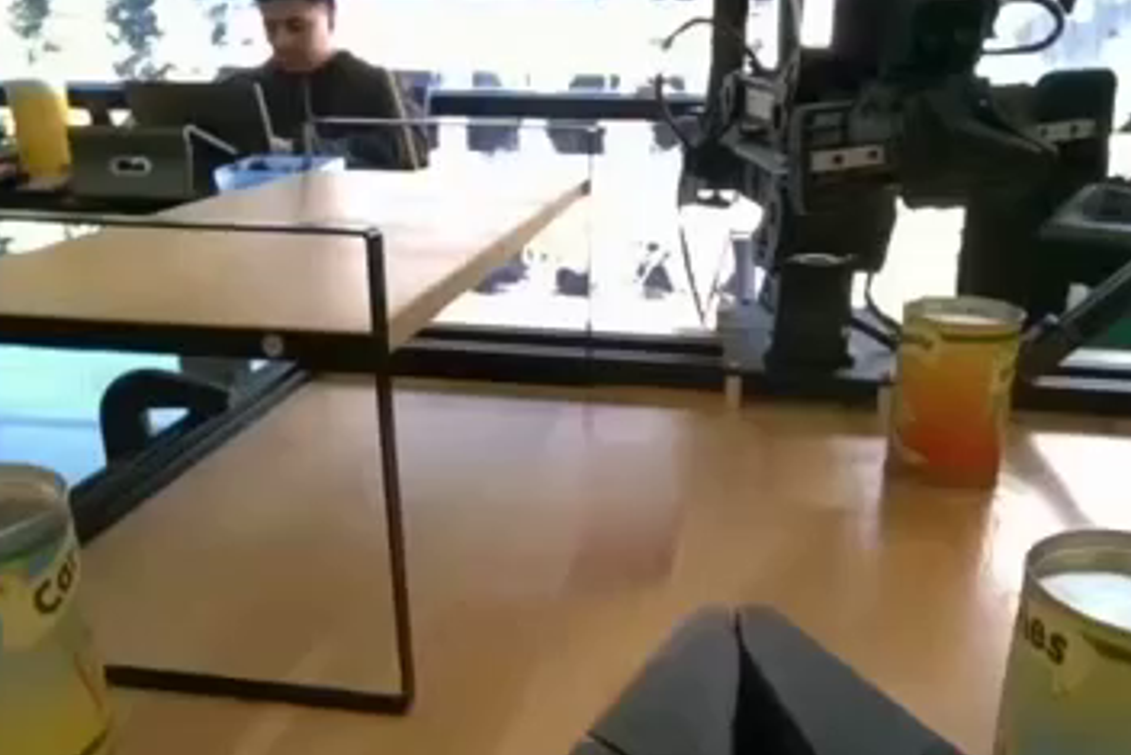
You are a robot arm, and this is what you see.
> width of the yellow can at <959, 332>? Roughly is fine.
62 millimetres
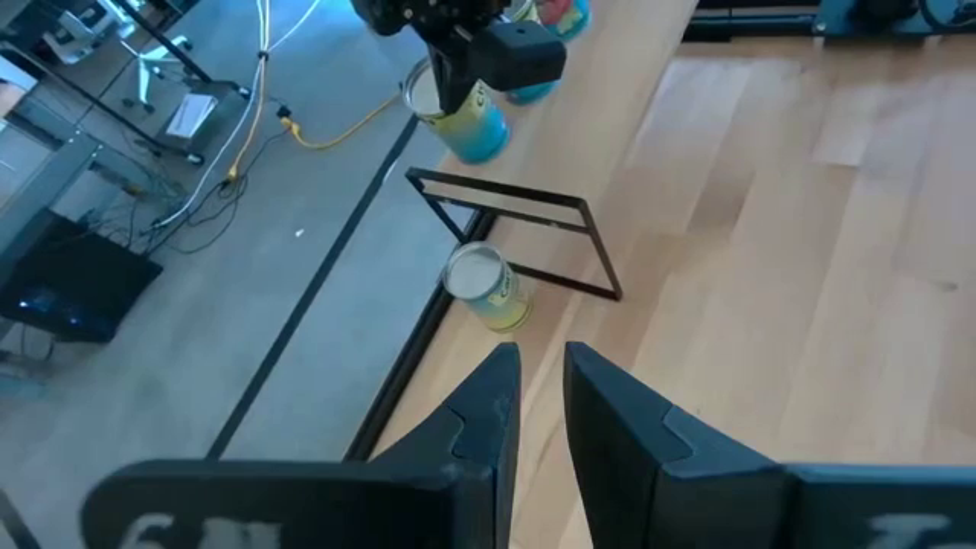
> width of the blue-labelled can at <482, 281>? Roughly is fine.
58 millimetres
